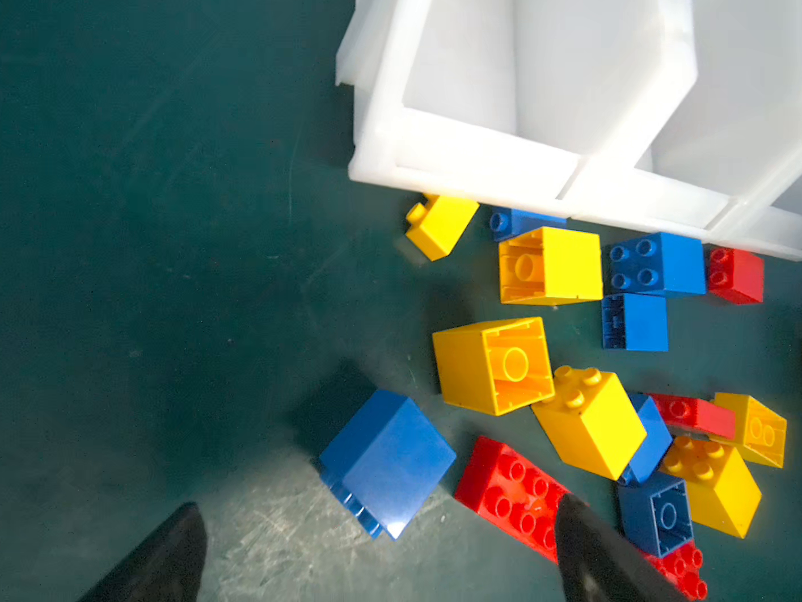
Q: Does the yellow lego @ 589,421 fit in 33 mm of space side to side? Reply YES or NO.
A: NO
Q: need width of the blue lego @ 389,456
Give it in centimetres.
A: Looks like 4.0 cm.
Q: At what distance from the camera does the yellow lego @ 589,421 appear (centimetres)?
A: Roughly 18.0 cm from the viewpoint.
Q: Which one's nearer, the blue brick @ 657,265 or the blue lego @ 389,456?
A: The blue lego is the nearer one.
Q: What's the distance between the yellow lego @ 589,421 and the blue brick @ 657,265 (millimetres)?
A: They're about 97 mm apart.
